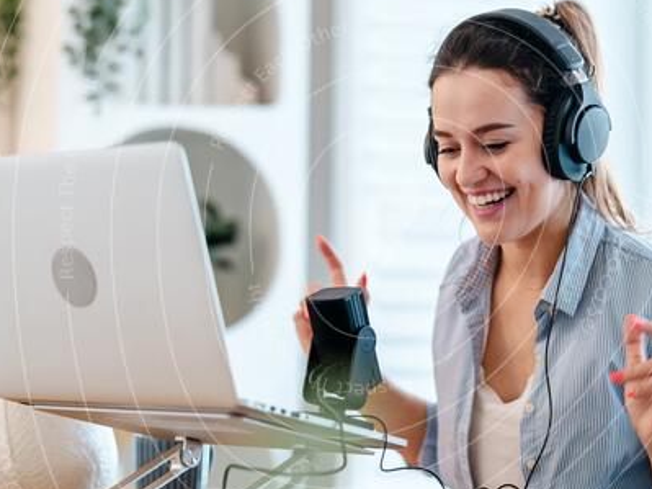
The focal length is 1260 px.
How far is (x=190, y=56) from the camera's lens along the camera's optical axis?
236 cm

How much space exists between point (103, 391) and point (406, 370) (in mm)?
1167

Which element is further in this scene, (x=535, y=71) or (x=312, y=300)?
(x=535, y=71)

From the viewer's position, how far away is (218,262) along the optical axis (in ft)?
7.77

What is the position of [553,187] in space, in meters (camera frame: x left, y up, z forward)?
(-0.26, 0.07, 1.43)

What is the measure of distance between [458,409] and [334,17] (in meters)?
1.15

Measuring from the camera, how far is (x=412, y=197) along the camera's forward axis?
7.61 feet

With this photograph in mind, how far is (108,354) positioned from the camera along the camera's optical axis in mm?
1082

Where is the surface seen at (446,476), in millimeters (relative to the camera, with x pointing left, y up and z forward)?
(-140, -270, 1458)

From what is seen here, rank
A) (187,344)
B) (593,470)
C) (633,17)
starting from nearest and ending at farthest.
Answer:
(187,344) → (593,470) → (633,17)

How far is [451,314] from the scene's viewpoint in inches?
61.7

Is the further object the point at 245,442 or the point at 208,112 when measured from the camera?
the point at 208,112

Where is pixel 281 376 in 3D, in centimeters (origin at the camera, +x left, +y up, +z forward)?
(8, -24, 228)

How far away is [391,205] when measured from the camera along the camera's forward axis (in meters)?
2.33

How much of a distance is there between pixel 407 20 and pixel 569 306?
1.13 meters

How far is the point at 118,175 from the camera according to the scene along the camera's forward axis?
102cm

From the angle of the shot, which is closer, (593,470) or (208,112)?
(593,470)

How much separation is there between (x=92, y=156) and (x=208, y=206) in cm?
138

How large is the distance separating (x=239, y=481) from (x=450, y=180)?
1.03m

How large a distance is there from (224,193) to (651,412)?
1.40 m

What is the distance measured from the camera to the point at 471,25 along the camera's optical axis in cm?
143

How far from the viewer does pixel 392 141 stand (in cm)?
234

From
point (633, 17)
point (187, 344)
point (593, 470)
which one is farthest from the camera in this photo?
point (633, 17)
